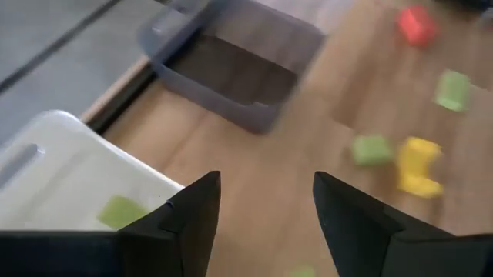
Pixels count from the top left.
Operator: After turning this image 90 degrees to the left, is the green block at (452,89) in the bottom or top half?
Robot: top
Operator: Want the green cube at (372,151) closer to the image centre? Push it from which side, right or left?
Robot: right
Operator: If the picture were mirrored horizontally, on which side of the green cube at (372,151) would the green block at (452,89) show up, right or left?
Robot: left
